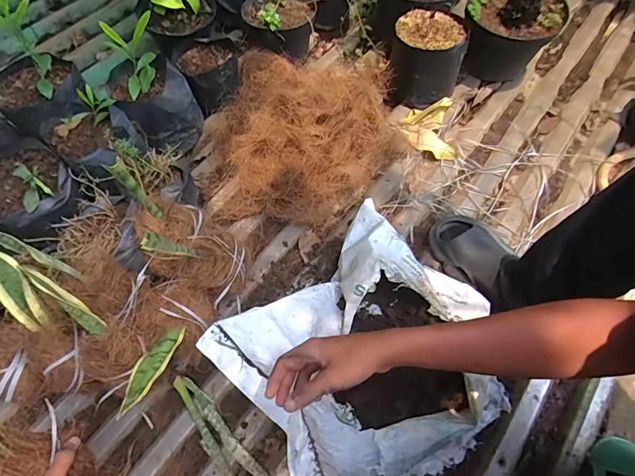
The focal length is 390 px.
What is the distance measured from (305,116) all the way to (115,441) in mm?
637

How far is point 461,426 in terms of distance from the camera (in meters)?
0.547

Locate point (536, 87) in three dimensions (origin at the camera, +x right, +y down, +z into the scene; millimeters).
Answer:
(532, -369, 967)

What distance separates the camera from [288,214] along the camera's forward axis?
2.401 feet

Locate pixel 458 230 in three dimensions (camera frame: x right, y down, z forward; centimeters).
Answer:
(26.0, -1.4, 73.4)

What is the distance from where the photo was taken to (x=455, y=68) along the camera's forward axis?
0.829m

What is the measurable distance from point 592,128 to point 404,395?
76.2 centimetres

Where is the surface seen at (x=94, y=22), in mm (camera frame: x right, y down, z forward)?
(-575, -555, 969)

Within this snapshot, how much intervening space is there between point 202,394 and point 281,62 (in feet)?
2.249

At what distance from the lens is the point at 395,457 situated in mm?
536

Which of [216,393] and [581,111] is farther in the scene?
[581,111]

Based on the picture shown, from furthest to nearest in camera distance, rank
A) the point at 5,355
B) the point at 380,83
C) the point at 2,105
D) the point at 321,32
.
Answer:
1. the point at 321,32
2. the point at 380,83
3. the point at 2,105
4. the point at 5,355

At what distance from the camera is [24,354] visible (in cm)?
54.4

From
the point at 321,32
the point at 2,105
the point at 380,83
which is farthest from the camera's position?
the point at 321,32

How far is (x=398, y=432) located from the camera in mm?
543

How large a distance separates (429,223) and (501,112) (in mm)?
356

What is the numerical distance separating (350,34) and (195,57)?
41.6 cm

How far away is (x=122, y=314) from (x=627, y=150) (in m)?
1.027

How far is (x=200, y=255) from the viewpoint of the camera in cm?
59.4

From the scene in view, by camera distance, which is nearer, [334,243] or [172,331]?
[172,331]

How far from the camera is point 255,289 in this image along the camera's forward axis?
690 millimetres

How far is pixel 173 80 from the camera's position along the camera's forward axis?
75.8cm

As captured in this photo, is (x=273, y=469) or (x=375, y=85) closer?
(x=273, y=469)
